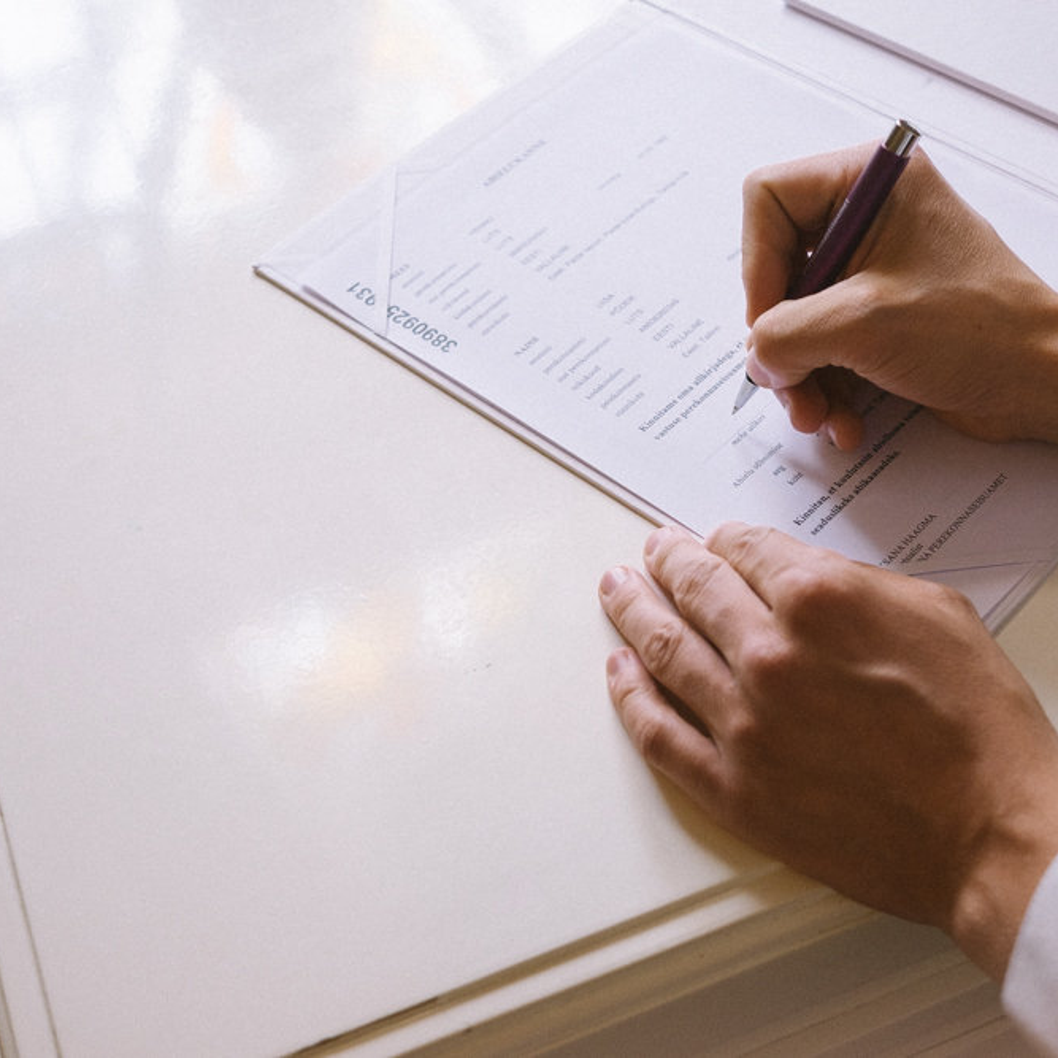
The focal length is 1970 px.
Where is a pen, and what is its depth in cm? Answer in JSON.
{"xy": [849, 226], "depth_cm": 64.7}
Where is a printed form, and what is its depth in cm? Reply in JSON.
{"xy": [660, 329], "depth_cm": 67.5}
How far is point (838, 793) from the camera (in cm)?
56.2
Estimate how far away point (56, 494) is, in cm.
64.2
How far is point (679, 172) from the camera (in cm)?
72.2
